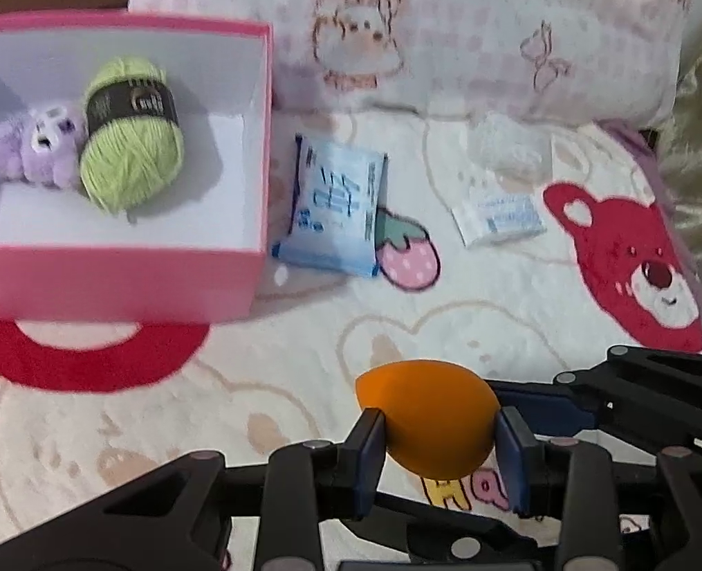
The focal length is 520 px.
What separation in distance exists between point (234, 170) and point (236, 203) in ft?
0.108

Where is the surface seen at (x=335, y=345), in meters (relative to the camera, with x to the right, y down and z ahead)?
(-0.012, 0.045, 0.387)

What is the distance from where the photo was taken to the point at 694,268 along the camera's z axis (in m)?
0.545

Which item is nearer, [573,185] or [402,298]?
[402,298]

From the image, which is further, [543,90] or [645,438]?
[543,90]

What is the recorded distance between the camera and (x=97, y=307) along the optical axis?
32.0 centimetres

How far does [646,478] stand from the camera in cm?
8.1

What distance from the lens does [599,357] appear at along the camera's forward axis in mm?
439

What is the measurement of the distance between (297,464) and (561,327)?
1.333ft

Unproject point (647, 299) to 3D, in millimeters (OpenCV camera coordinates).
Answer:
(314, 13, 487)

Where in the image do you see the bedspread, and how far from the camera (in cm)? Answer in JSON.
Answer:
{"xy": [168, 428], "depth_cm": 32.4}

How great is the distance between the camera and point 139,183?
348 mm

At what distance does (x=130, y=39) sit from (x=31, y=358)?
248 millimetres

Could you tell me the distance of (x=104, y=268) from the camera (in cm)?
27.4

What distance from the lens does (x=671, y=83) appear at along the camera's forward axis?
0.553m

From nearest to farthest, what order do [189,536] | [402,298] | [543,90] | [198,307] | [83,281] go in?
[189,536]
[83,281]
[198,307]
[402,298]
[543,90]

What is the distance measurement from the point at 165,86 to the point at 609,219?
474mm

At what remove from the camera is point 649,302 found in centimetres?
48.6
